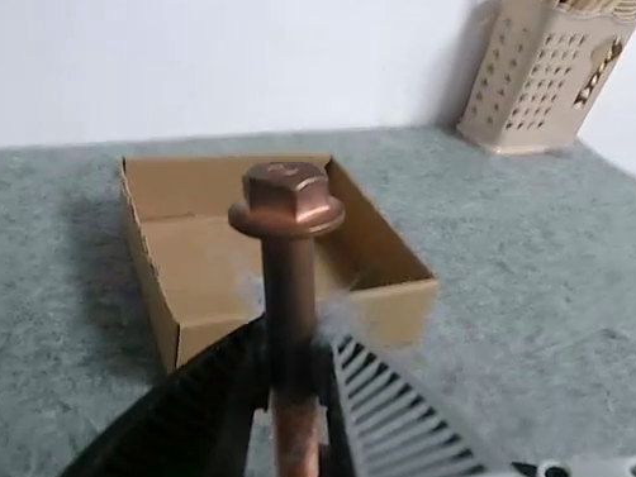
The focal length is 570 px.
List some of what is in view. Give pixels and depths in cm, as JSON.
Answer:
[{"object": "bolt", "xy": [286, 320], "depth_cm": 11.7}, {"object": "hole-patterned holder", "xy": [544, 66], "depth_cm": 58.1}]

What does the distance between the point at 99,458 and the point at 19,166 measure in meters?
0.376

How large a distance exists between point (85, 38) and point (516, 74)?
406 mm

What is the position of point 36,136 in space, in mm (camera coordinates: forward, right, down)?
(455, -225, -82)

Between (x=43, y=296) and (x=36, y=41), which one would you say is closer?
(x=43, y=296)

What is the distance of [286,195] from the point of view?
0.106 m

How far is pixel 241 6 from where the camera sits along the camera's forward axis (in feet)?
1.569

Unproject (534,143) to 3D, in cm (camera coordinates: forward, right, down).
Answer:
(64.5, 24.1, -10.6)

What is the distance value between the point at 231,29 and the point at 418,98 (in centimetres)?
24.3

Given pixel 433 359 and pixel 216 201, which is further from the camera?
pixel 216 201

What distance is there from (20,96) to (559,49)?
19.54 inches

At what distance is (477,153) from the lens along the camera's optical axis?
59.1cm

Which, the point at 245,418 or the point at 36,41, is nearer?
the point at 245,418

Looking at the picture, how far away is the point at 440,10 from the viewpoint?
0.584 m

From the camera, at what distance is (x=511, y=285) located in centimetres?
42.1

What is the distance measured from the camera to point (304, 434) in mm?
126

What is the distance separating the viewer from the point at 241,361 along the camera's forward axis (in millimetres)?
115

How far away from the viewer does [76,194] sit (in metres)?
0.396
